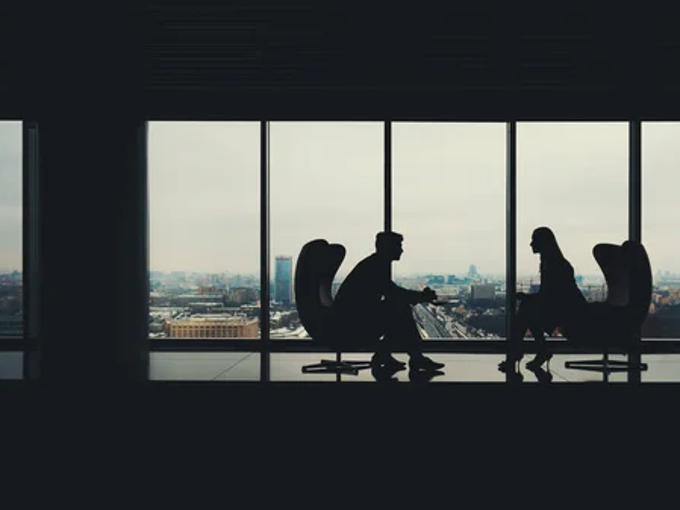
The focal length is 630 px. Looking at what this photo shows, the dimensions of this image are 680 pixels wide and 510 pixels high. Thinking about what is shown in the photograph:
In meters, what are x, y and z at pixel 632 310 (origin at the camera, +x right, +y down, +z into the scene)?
(2.38, 0.46, 5.05)

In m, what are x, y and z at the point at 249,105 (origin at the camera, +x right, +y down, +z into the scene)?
(-0.84, -1.40, 5.92)

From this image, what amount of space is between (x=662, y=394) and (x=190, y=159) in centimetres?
508

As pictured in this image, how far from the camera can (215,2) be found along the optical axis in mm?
4559

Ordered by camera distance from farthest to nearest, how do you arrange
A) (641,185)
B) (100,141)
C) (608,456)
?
(641,185) > (100,141) > (608,456)

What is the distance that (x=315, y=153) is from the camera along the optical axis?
689 cm

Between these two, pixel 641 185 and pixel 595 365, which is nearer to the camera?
pixel 595 365

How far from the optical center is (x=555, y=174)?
6733 mm

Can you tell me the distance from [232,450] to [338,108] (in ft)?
11.3

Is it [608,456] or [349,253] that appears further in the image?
[349,253]

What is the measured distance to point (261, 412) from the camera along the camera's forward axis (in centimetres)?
442

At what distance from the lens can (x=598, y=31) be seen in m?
4.66

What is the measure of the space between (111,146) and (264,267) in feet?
7.90

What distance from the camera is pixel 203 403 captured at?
14.7ft

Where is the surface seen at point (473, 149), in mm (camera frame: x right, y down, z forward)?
(1447, -1150, 6795)

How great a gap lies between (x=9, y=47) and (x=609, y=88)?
4.69 meters

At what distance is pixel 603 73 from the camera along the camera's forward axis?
4863mm

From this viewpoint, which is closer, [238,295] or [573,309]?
[573,309]

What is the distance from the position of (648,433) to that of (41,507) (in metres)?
3.84

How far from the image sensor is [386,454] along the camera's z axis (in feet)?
13.6

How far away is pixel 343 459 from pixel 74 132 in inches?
120

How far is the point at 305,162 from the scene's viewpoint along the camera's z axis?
6.88 metres

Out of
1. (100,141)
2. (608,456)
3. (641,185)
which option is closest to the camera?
(608,456)
